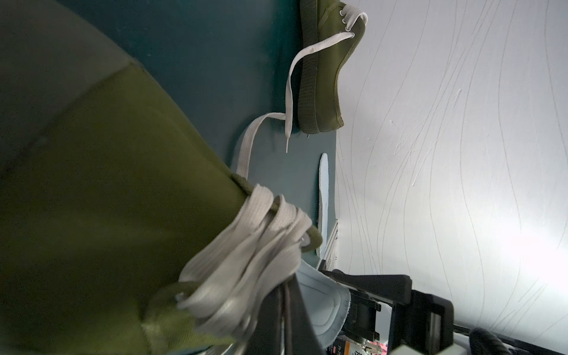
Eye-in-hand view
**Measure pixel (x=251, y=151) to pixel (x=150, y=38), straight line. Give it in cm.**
Just about 11.8 centimetres.

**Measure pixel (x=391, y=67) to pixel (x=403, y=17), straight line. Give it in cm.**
Just about 11.8 centimetres.

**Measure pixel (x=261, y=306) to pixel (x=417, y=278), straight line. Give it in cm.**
Just about 80.3 centimetres.

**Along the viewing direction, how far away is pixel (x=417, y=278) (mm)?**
About 665 millimetres from the camera.

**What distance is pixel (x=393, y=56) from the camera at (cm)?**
56.8 centimetres or so.

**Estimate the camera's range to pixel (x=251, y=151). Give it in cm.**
Close to 21.1 centimetres.

